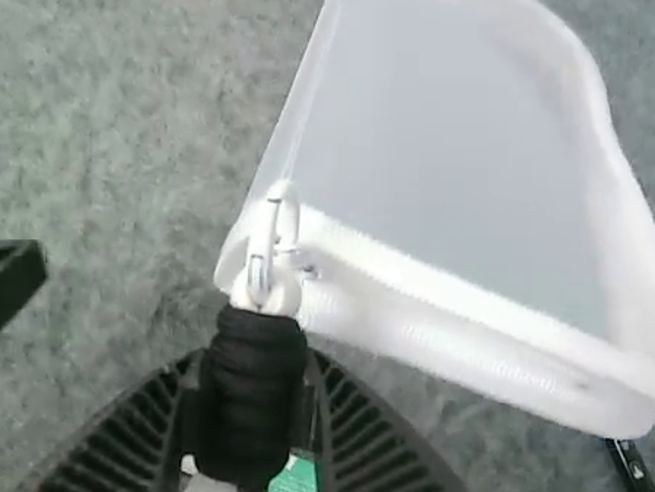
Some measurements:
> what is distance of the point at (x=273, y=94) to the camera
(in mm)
334 mm.
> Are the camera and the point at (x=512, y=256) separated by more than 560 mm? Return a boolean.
False
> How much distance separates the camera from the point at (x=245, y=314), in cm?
13.1 cm.
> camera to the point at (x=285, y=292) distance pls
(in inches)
5.4 in.
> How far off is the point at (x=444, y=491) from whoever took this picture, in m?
0.094 m.
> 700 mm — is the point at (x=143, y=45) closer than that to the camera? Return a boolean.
True
